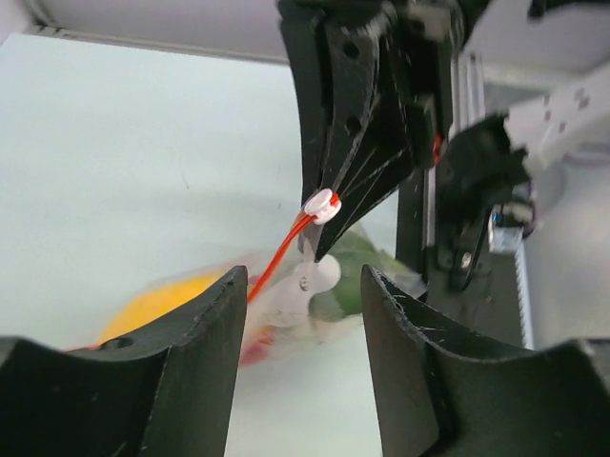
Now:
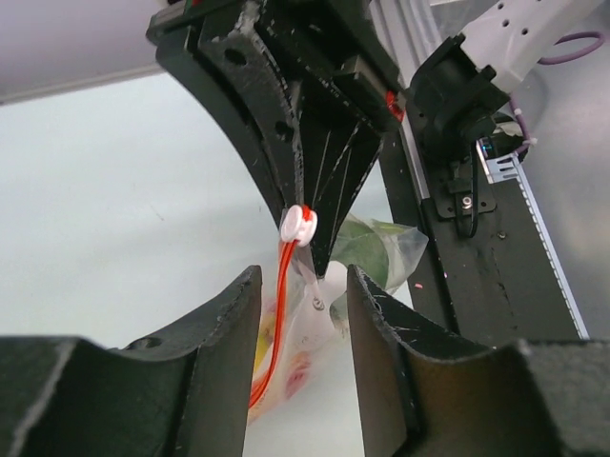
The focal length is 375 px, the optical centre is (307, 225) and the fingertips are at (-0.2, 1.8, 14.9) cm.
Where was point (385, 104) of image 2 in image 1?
[432, 143]
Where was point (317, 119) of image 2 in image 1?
[373, 132]
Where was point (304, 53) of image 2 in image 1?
[398, 73]
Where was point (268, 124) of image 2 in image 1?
[343, 114]
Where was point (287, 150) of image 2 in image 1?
[346, 143]
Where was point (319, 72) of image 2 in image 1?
[401, 94]
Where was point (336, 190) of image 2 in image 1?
[361, 195]
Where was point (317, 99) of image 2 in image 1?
[384, 116]
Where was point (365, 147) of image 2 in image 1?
[397, 172]
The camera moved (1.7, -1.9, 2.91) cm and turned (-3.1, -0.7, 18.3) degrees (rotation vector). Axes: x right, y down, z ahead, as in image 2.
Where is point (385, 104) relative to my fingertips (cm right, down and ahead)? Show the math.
Same point in image 1: (432, 143)
Lens distortion: small
Corrected for the turn = (432, 143) rotated by (3.1, 0.7, -18.3) degrees = (403, 85)
Parallax in y = 85 − 104 = -19 px
Pixels from centre = 85 − 225 = -140 px
Depth = (focal length × move down − pixels from centre × move ahead) ÷ parallax = (375 × (-1.9) − (-140) × 2.91) ÷ (-19) = (-712.5 − (-407.4)) ÷ (-19) = -305.1 ÷ (-19) = 16.1 cm
Right of the camera = (x − centre x) × depth ÷ focal length = (385 − 307) × 16.1 ÷ 375 = 3.3 cm
Down from the camera = (y − centre y) × depth ÷ focal length = (104 − 225) × 16.1 ÷ 375 = -5.2 cm
From the fingertips = (right, down, depth) − fingertips = (3.3, -5.2, 16.1) − (-0.2, 1.8, 14.9) = (3.5, -7.0, 1.2) cm
If I closed now, would that point be between the fingertips? no
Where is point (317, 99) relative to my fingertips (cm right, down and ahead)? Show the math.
Same point in image 1: (384, 116)
Lens distortion: small
Corrected for the turn = (384, 116) rotated by (3.1, 0.7, -18.3) degrees = (348, 74)
Parallax in x = 348 − 317 = 31 px
Pixels from centre = 348 − 307 = 41 px
Depth = (focal length × move right − pixels from centre × move ahead) ÷ parallax = (375 × 1.7 − 41 × 2.91) ÷ 31 = (637.5 − 119.31) ÷ 31 = 518.19 ÷ 31 = 16.7 cm
Right of the camera = (x − centre x) × depth ÷ focal length = (317 − 307) × 16.7 ÷ 375 = 0.4 cm
Down from the camera = (y − centre y) × depth ÷ focal length = (99 − 225) × 16.7 ÷ 375 = -5.6 cm
From the fingertips = (right, down, depth) − fingertips = (0.4, -5.6, 16.7) − (-0.2, 1.8, 14.9) = (0.6, -7.4, 1.8) cm
If I closed now, would that point be between the fingertips? no
